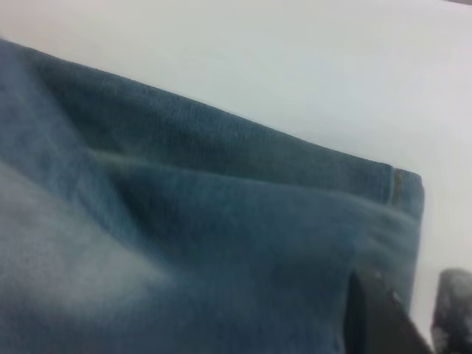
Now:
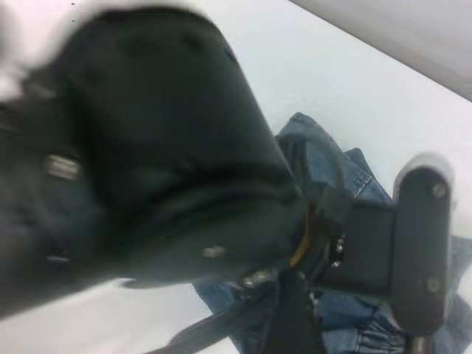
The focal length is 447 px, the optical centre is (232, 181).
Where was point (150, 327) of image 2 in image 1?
out of view
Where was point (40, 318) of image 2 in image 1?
out of view
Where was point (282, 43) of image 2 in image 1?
out of view
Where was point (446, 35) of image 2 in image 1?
out of view
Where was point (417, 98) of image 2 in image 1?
out of view
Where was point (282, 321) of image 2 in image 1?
on the gripper
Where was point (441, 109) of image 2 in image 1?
out of view
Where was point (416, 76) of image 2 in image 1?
out of view
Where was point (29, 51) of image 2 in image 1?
out of view
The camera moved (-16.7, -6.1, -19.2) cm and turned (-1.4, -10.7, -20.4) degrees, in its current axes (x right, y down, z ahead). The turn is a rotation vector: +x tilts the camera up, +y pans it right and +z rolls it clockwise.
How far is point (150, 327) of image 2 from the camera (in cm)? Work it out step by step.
Same point in image 1: out of view, so can't triangulate
Estimated depth ~ 45.1 cm
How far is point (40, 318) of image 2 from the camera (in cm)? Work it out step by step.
Same point in image 1: out of view, so can't triangulate
Estimated depth ~ 46.5 cm
